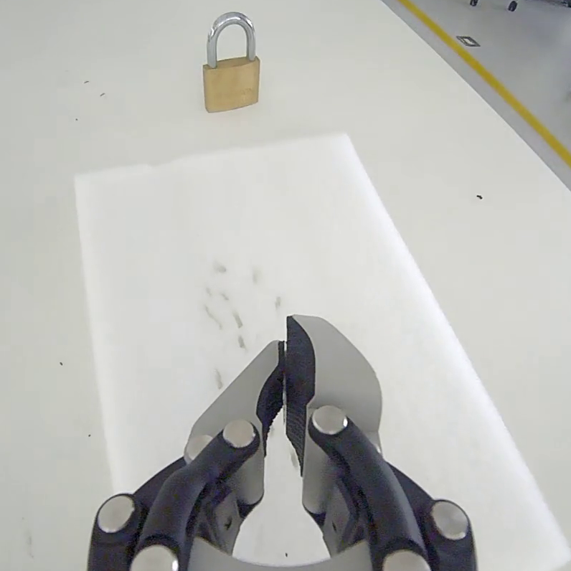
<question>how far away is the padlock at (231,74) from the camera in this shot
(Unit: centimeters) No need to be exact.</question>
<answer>around 26 cm</answer>
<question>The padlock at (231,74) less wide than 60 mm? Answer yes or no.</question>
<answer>yes</answer>
